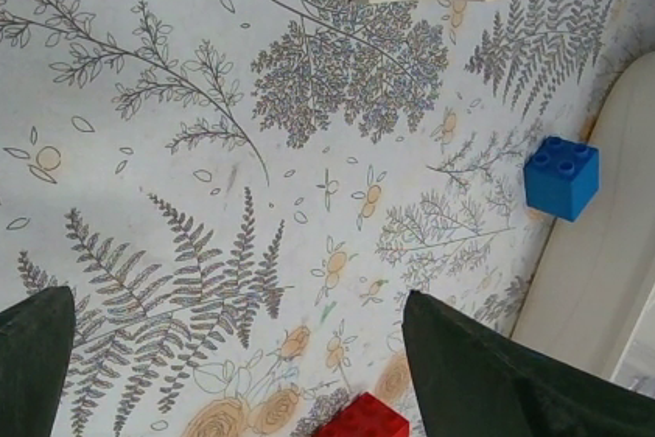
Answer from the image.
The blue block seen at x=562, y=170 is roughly 5 centimeters across.
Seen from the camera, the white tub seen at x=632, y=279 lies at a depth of 39 centimeters.
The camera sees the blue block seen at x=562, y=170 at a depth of 37 centimeters.
